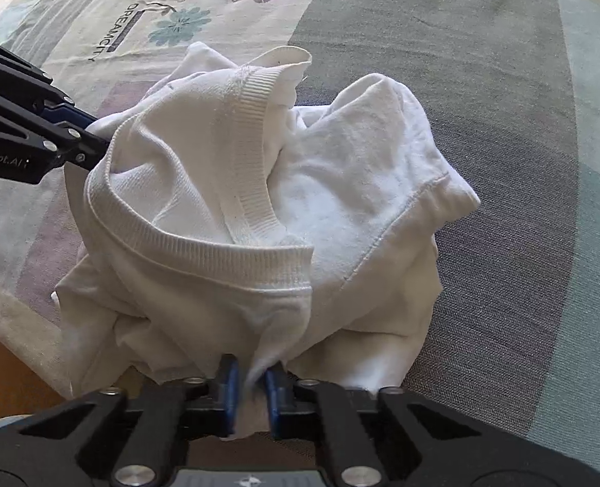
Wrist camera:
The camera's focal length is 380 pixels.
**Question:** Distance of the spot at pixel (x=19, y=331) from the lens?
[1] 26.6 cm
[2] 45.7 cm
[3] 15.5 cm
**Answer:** [1]

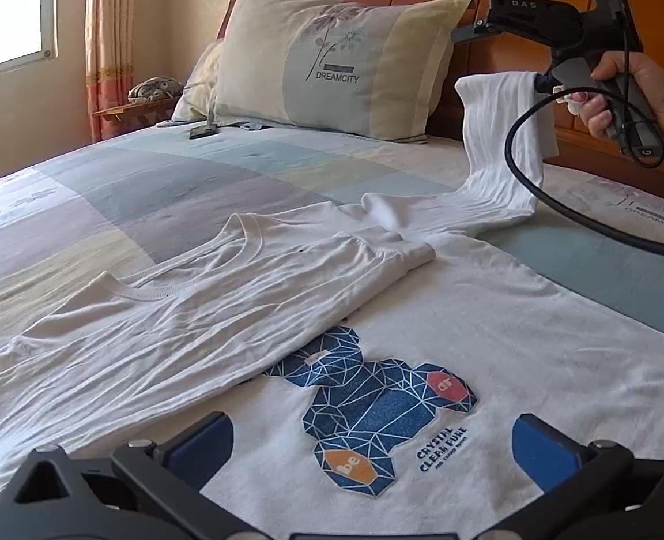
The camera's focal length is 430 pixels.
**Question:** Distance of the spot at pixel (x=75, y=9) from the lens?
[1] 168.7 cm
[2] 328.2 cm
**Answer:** [1]

